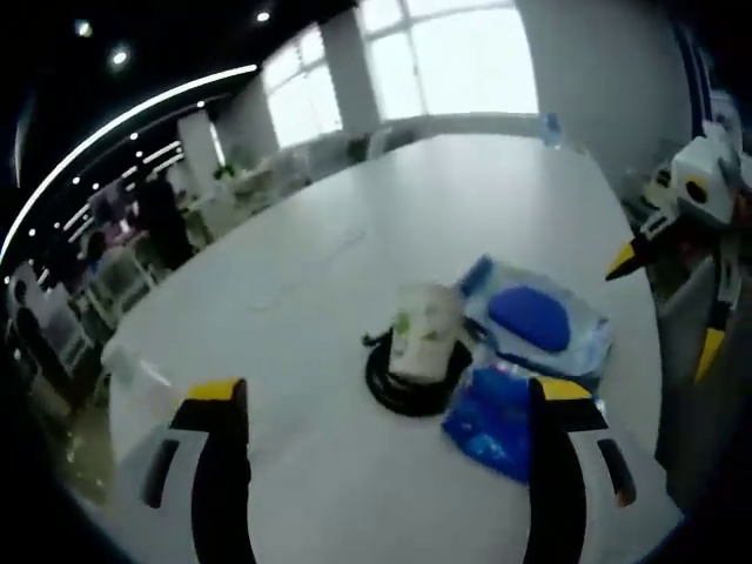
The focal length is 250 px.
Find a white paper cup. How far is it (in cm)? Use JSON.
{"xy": [429, 314], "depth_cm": 21.1}
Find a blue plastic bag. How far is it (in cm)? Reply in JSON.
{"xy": [487, 417], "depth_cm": 16.8}
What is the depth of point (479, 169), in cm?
77.7
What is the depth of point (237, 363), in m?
0.292
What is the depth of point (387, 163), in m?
1.091
